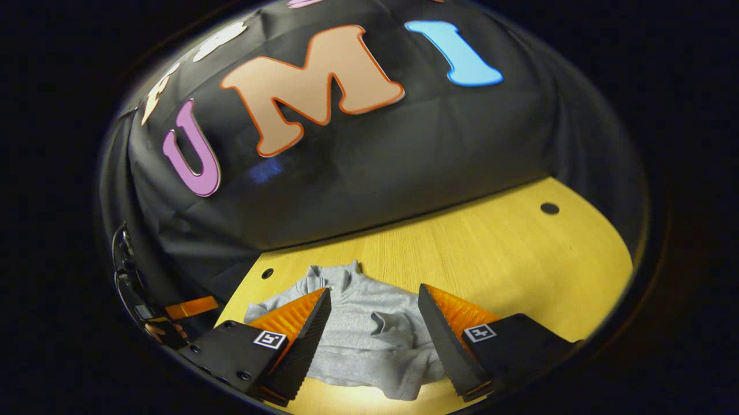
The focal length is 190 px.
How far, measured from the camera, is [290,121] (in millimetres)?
286

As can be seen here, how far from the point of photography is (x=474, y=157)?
31.3cm

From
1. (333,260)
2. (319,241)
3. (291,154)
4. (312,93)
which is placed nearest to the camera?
(312,93)

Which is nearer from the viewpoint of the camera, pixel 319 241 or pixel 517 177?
pixel 517 177

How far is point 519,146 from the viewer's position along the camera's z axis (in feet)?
0.930

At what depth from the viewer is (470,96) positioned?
0.243 m

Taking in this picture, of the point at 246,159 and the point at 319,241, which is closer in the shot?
the point at 246,159

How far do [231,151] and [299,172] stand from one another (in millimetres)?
186

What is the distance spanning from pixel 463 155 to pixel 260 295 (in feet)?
2.142

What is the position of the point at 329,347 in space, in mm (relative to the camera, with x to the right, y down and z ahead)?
(-65, 245, 213)

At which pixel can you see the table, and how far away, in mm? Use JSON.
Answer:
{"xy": [519, 254], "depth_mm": 256}

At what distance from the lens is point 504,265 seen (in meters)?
0.257

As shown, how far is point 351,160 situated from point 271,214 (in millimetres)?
252

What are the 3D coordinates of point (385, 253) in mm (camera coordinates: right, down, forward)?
(34, 109, 415)

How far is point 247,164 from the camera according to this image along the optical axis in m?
0.334

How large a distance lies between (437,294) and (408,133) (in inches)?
11.38

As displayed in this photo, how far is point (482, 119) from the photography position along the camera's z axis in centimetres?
26.4

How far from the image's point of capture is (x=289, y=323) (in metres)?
0.080
